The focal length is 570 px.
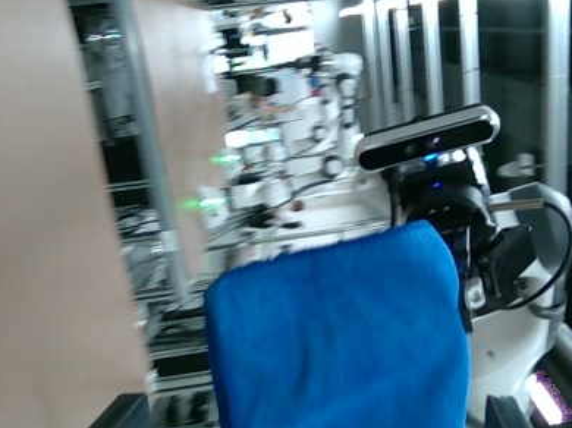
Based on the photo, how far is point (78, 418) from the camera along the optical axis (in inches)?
44.45

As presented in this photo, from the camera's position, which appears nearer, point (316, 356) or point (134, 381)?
point (316, 356)

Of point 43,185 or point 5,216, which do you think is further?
point 43,185

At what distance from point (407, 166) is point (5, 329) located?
76.1cm

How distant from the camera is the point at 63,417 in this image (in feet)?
3.501

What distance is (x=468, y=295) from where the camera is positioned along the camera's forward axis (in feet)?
1.168

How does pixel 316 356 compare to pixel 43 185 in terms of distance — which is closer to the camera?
pixel 316 356

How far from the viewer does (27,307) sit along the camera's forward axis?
3.273 ft

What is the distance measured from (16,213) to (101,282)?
0.382m

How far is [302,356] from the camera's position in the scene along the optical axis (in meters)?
0.271

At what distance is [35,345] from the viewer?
100.7 cm

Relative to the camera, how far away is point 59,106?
4.115 ft

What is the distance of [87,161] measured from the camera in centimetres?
137.7

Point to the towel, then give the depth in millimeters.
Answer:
[336, 349], 272 millimeters

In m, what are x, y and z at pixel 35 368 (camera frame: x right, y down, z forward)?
(-0.412, 0.258, 0.995)

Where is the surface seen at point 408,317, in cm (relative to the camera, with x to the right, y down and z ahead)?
(6.1, 5.1, 27.6)

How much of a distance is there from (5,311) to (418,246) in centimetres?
81.9

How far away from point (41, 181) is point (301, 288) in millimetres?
958
